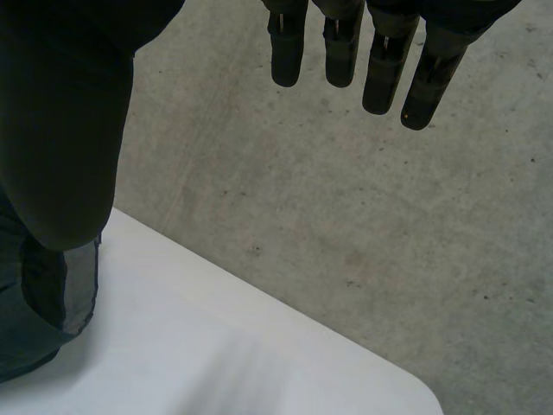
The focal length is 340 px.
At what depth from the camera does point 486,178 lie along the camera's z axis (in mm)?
613

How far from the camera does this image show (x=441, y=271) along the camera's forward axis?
65.5 centimetres

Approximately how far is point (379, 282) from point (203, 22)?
2.070 ft

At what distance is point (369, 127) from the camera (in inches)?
25.31

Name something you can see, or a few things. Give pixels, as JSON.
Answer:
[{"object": "shorts", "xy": [43, 303]}]

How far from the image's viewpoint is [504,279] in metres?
0.634

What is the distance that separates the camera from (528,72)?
57.2 centimetres

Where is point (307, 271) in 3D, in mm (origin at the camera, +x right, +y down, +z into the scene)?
(70, 140, 709)

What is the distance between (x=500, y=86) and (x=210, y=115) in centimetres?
53.8

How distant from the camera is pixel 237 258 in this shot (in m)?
0.735

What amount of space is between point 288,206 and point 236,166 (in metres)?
0.135

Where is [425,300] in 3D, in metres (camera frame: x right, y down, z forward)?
(0.301, 0.189, 0.670)

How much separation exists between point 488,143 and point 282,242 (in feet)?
1.395

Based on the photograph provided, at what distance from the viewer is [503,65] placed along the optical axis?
1.897ft

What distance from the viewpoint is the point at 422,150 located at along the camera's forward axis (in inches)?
24.76
